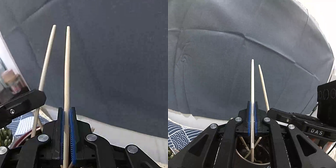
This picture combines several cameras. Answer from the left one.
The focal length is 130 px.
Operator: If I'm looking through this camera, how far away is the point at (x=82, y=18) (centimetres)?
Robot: Around 18.9 centimetres
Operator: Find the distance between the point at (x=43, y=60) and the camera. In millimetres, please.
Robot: Around 330 millimetres
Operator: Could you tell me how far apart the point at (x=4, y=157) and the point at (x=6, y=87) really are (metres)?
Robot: Around 0.657 metres
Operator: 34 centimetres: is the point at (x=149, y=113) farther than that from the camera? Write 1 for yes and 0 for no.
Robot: 0
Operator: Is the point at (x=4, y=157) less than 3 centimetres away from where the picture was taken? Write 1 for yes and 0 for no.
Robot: 0
